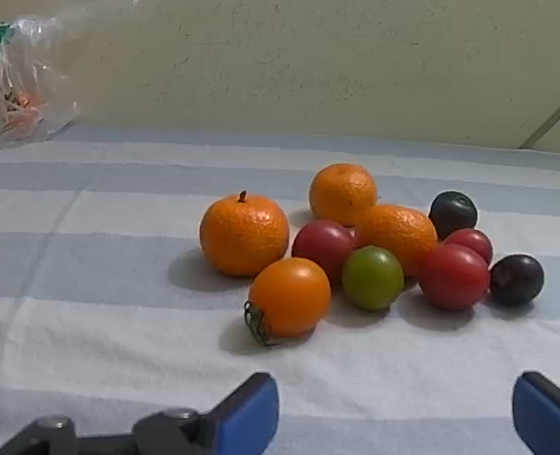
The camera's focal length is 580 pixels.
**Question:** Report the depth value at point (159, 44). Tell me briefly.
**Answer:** Around 47.4 centimetres.

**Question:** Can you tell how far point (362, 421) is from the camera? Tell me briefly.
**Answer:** Somewhere near 17.9 centimetres.

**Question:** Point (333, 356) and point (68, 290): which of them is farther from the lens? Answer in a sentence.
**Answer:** It would be point (68, 290).

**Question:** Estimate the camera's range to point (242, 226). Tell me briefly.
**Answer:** Estimated at 24.7 centimetres.

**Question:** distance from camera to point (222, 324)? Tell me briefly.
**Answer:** 22.5 centimetres, roughly.

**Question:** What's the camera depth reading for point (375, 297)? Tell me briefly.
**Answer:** 22.9 centimetres.

